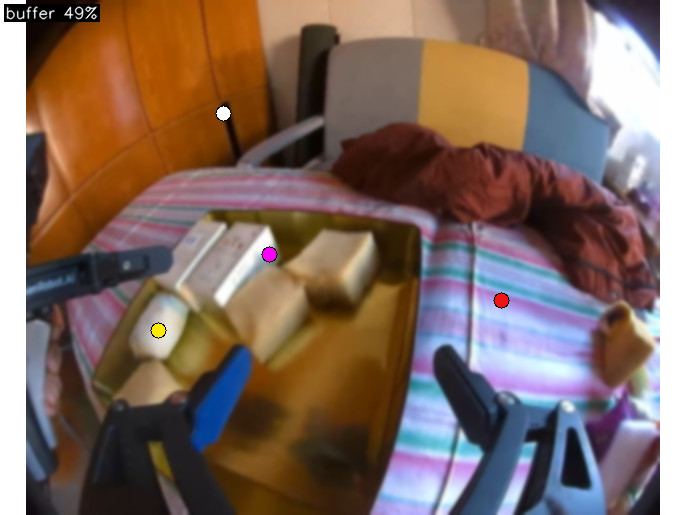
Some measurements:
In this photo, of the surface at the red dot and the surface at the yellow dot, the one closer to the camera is the surface at the yellow dot.
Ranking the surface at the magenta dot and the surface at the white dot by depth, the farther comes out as the surface at the white dot.
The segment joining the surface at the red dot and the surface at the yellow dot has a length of 358 millimetres.
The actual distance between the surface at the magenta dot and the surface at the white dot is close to 1086 millimetres.
